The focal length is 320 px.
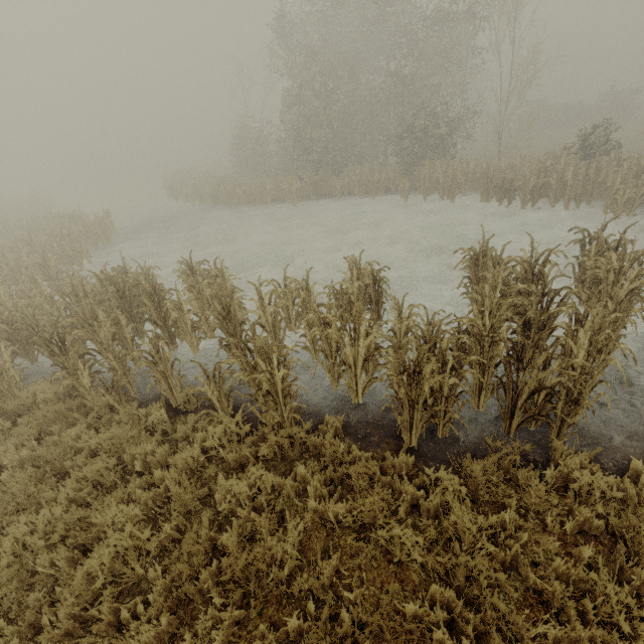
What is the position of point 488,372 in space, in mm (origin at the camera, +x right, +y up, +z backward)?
(2541, -776, -4914)

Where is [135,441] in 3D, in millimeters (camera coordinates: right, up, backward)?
(-3021, -1930, -5211)

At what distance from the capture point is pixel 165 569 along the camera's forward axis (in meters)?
3.88

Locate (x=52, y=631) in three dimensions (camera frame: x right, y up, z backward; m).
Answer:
(-2.82, -3.25, -3.38)

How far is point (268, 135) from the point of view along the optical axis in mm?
28703

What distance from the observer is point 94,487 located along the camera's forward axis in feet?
16.4

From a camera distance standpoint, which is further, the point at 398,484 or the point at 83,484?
the point at 83,484

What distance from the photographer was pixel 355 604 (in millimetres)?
3363

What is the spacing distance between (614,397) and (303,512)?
5233mm

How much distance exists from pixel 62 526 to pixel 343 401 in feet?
13.8

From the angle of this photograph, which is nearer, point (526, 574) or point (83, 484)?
point (526, 574)

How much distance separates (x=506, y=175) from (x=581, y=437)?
14084mm

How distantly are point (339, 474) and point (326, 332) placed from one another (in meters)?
2.12

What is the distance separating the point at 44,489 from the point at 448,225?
1480 cm

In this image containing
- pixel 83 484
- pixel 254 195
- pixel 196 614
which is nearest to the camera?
pixel 196 614

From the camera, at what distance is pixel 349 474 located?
4258 mm

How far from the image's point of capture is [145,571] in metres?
3.89

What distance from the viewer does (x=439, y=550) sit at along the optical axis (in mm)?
3670

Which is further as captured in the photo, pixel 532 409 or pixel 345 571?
pixel 532 409

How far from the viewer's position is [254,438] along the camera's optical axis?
16.3ft

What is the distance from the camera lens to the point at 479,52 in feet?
74.0

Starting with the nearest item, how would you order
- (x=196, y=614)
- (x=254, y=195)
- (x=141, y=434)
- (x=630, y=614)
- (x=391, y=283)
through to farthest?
(x=630, y=614) → (x=196, y=614) → (x=141, y=434) → (x=391, y=283) → (x=254, y=195)

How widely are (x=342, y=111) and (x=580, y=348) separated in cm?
2515
